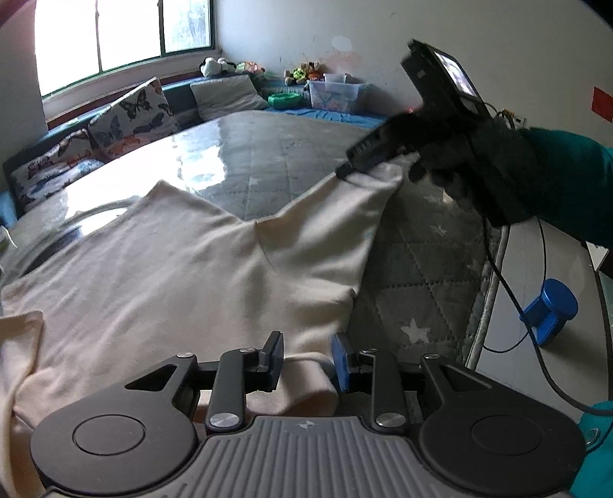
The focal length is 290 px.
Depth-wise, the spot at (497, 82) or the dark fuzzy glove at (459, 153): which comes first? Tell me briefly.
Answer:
The dark fuzzy glove at (459, 153), it seems.
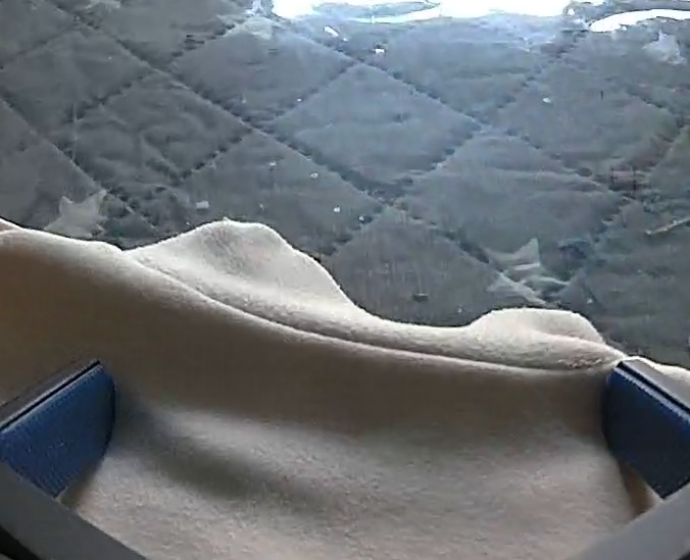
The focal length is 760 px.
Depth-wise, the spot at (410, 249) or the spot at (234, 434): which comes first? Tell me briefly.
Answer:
The spot at (234, 434), it seems.
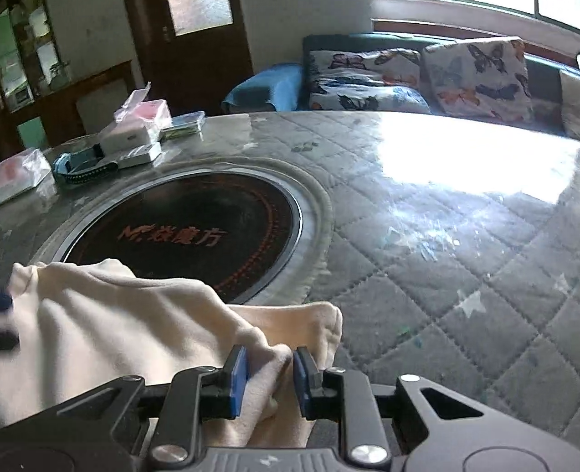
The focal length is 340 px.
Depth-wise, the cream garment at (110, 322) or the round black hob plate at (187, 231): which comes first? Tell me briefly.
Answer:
The cream garment, it seems.
